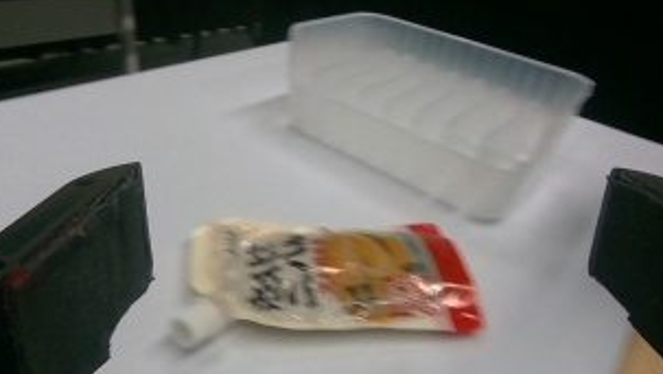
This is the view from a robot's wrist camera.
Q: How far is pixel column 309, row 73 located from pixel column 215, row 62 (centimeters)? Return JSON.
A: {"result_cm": 20.5}
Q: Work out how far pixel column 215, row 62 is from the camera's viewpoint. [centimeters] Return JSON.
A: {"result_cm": 57.2}
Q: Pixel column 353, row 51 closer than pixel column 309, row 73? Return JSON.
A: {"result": false}
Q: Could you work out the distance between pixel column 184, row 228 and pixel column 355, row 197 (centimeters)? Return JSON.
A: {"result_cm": 12.8}
